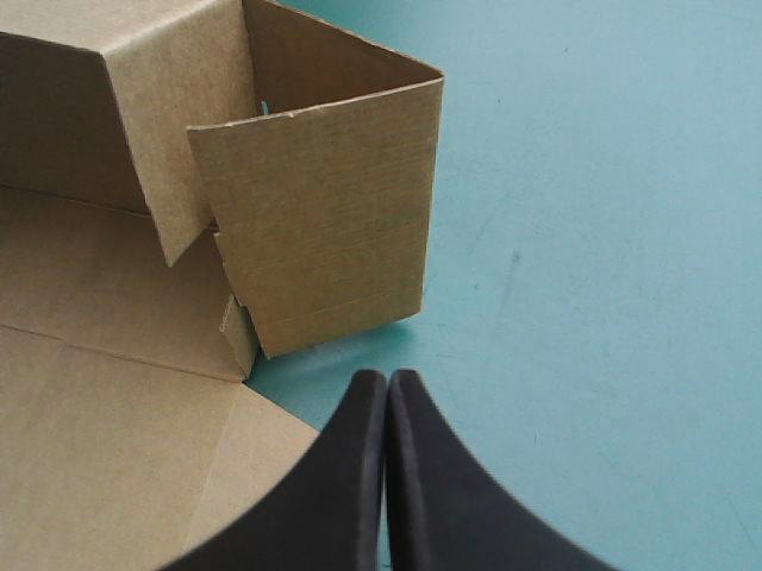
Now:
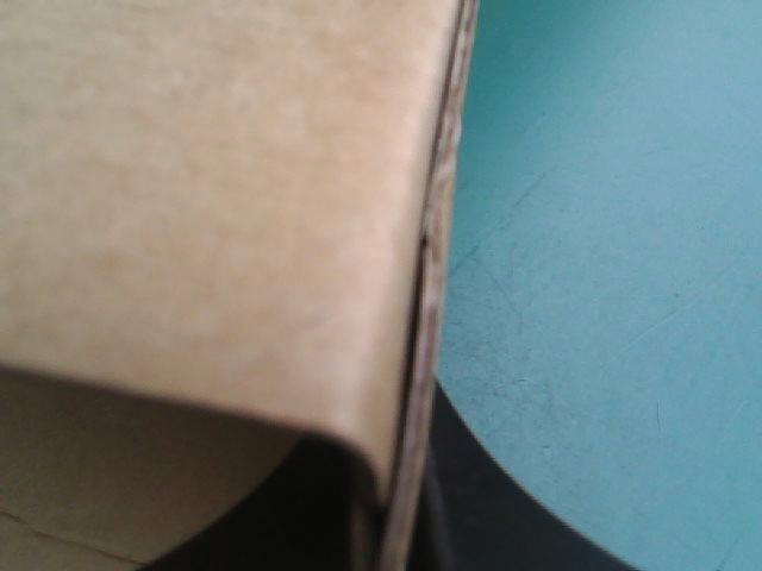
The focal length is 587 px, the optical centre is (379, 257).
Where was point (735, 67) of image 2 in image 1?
[401, 39]
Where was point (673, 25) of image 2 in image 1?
[361, 22]
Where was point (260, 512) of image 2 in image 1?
on the gripper
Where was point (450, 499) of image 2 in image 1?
on the gripper
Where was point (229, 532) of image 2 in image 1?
on the gripper
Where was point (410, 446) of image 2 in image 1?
on the gripper
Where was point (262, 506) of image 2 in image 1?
on the gripper
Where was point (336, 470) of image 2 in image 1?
on the gripper
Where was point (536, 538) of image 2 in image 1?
on the gripper
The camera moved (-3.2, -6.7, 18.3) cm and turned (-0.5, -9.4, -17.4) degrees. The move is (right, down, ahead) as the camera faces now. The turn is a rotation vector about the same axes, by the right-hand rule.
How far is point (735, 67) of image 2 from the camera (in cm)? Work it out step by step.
In image 1: (401, 39)
Lens distortion: small
Corrected for the turn = (401, 39) rotated by (0.5, 9.4, 17.4) degrees = (566, 59)
Parallax in x = 566 - 735 = -169 px
Pixels from centre = 566 - 379 = 187 px
Depth = (focal length * move right - pixels from centre * move ahead) / parallax = (587 * (-3.2) - 187 * 18.3) / (-169) = (-1878.4 - 3422.1) / (-169) = -5300.5 / (-169) = 31.4 cm
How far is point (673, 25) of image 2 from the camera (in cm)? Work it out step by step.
In image 1: (361, 22)
Lens distortion: small
Corrected for the turn = (361, 22) rotated by (0.5, 9.4, 17.4) degrees = (530, 32)
Parallax in x = 530 - 673 = -143 px
Pixels from centre = 530 - 379 = 151 px
Depth = (focal length * move right - pixels from centre * move ahead) / parallax = (587 * (-3.2) - 151 * 18.3) / (-143) = (-1878.4 - 2763.3) / (-143) = -4641.7 / (-143) = 32.5 cm
